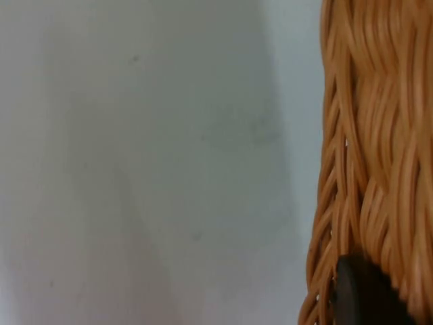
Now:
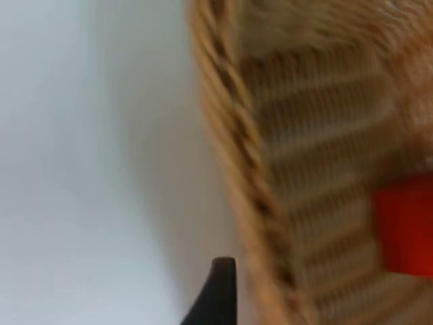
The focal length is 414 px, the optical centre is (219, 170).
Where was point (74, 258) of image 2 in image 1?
out of view
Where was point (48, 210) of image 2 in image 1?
out of view
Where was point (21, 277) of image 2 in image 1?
out of view
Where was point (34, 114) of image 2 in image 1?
out of view
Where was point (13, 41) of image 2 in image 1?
out of view
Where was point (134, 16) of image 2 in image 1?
out of view
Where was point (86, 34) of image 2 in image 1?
out of view
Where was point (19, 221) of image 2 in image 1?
out of view
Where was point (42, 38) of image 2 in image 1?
out of view
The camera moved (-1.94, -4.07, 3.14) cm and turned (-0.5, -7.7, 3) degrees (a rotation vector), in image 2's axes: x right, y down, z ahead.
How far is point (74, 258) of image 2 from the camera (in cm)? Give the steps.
In image 1: out of view, so can't triangulate
Estimated depth ~ 17.9 cm
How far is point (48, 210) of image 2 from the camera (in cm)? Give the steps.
In image 1: out of view, so can't triangulate
Estimated depth ~ 17.4 cm
